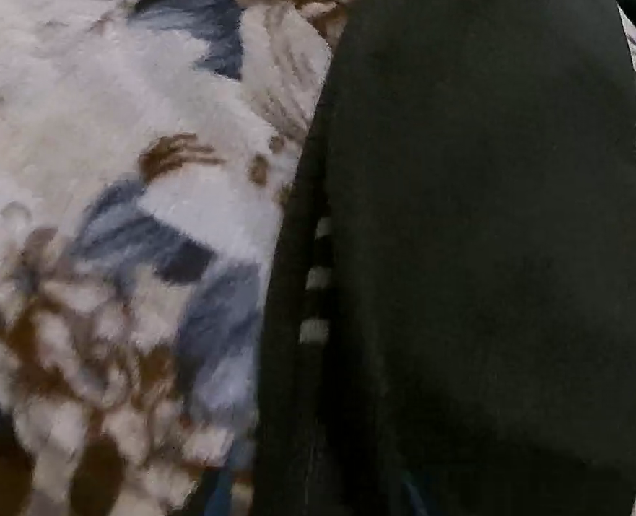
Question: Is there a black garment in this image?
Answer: Yes.

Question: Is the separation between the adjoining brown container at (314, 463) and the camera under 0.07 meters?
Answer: No adjoining brown container in this image.

